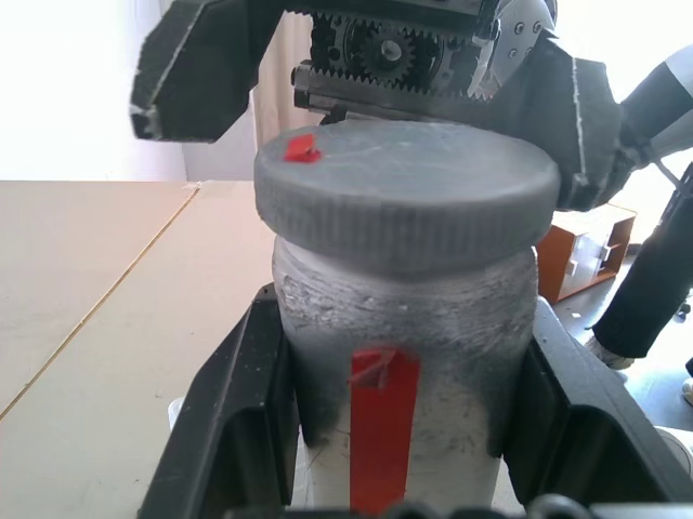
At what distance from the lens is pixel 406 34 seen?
0.367ft

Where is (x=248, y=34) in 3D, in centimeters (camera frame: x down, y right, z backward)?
(-4.9, -2.1, -9.0)

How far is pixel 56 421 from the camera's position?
271 mm

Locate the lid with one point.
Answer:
(406, 194)

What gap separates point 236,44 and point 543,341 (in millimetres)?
79

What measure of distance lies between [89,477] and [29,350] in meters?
0.151

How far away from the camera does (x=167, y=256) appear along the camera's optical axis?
47.7 centimetres

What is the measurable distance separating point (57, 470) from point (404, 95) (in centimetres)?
27.4

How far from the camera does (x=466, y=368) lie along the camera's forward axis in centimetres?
6.2

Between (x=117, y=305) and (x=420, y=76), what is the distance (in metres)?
0.370

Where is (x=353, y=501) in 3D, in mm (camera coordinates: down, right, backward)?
(42, 1, -75)

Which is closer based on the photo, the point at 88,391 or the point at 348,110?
the point at 348,110

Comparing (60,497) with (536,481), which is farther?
(60,497)

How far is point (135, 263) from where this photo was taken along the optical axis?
0.463m

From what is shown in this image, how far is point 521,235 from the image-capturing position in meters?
0.057

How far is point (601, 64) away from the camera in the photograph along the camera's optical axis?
0.231 ft

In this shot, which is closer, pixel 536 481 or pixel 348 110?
pixel 536 481

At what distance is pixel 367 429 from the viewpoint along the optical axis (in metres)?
0.066
